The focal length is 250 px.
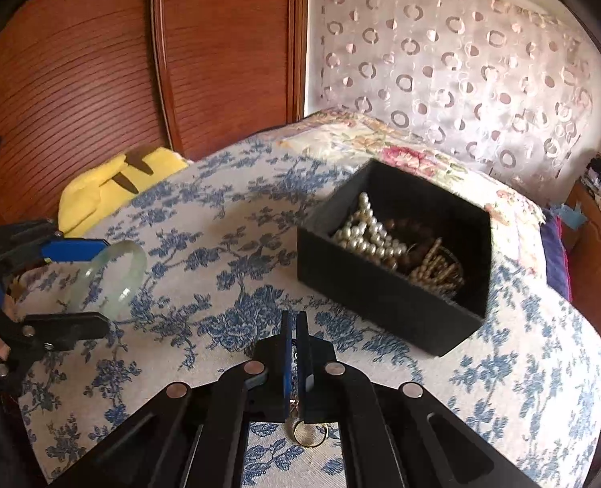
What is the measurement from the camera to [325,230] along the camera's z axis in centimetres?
18.6

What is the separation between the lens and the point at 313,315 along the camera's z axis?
0.169 m

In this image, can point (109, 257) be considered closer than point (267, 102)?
Yes

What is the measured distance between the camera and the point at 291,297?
180mm

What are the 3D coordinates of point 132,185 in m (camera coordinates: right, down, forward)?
(-0.396, -0.145, 0.475)

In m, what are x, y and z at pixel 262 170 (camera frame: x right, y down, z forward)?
(-0.049, -0.095, 0.309)

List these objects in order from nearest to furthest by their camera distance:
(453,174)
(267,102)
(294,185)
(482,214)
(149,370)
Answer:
(149,370) < (482,214) < (294,185) < (453,174) < (267,102)

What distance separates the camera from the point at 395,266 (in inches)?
6.91

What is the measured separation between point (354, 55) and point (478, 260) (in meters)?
2.112

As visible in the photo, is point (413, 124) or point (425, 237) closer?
point (425, 237)

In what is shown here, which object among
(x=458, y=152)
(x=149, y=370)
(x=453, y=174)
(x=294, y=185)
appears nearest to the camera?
(x=149, y=370)

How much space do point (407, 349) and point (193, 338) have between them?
0.496 feet

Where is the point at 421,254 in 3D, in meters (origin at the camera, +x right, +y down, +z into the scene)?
(0.099, 0.007, 0.184)

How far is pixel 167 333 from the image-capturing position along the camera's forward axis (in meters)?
0.153

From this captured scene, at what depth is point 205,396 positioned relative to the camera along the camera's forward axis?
0.065 metres

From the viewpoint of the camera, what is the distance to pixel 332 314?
0.559ft

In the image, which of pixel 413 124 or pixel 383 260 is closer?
pixel 383 260

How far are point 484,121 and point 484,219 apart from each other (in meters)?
1.858

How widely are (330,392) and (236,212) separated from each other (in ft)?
0.687

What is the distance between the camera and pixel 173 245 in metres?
0.214

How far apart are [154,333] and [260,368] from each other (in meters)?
0.125

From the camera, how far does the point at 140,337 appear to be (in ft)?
0.486

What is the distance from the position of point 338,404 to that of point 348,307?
0.107 meters
